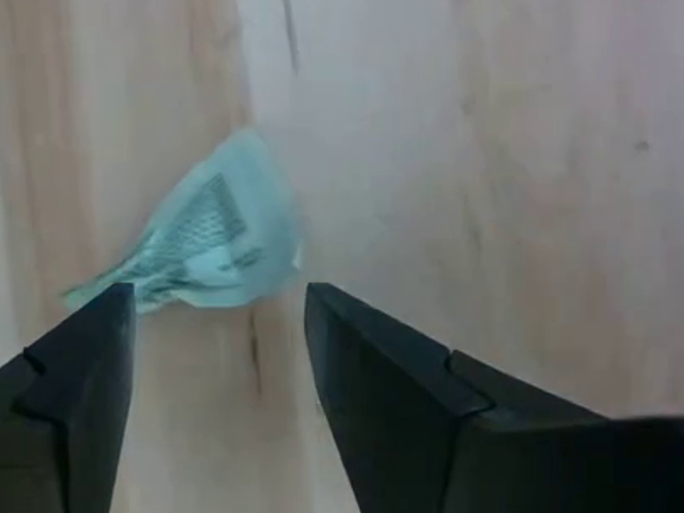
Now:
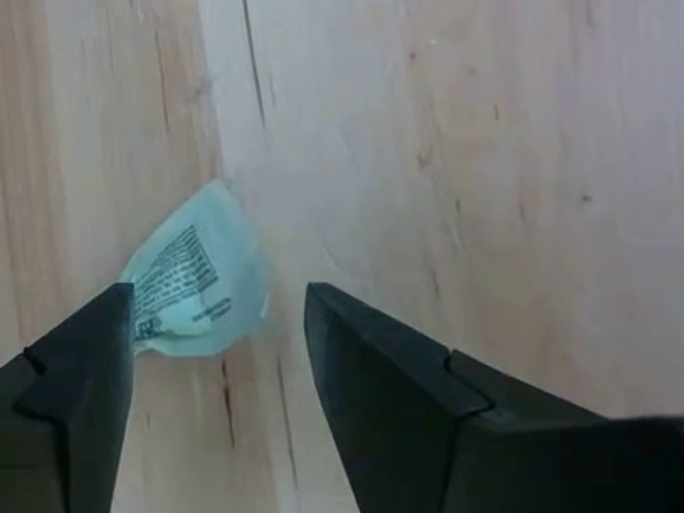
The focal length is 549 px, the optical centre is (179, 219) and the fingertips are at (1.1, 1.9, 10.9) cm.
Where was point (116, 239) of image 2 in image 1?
[141, 188]
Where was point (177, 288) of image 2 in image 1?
[204, 237]
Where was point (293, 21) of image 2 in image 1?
out of view
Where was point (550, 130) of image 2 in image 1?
[605, 71]
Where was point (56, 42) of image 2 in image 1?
out of view
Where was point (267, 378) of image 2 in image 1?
[297, 329]
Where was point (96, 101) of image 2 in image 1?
[120, 48]
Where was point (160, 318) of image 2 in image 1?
[187, 268]
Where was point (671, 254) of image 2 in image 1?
out of view
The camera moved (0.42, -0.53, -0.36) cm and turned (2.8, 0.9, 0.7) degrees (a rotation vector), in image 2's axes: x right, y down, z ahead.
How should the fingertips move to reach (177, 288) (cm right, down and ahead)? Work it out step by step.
Same point in image 1: (204, 237)
Lens distortion: small
Without the rotation = (204, 237) rotated by (-2.8, -0.9, -0.7) degrees = (196, 264)
Parallax in y = 264 - 288 = -24 px
Pixels from centre = 264 - 219 = 45 px
Depth = (focal length * move down - pixels from centre * move ahead) / parallax = (549 * (-0.53) - 45 * (-0.36)) / (-24) = (-290.97 - (-16.2)) / (-24) = -274.77 / (-24) = 11.4 cm
Right of the camera = (x - centre x) * depth / focal length = (177 - 179) * 11.4 / 549 = 0.0 cm
Down from the camera = (y - centre y) * depth / focal length = (288 - 219) * 11.4 / 549 = 1.4 cm
From the fingertips = (right, down, depth) - fingertips = (0.0, 1.4, 11.4) - (1.1, 1.9, 10.9) = (-1.1, -0.5, 0.5) cm
Is that point where the fingertips would close? maybe
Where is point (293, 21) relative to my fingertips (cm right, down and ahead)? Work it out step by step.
Same point in image 1: out of view, so can't triangulate
Depth ≈ 12.4 cm
Right of the camera = (x - centre x) * depth / focal length = (293 - 179) * 12.4 / 549 = 2.6 cm
Down from the camera = (y - centre y) * depth / focal length = (21 - 219) * 12.4 / 549 = -4.5 cm
From the fingertips = (right, down, depth) - fingertips = (2.6, -4.5, 12.4) - (1.1, 1.9, 10.9) = (1.5, -6.4, 1.5) cm
Is that point where the fingertips would close? no
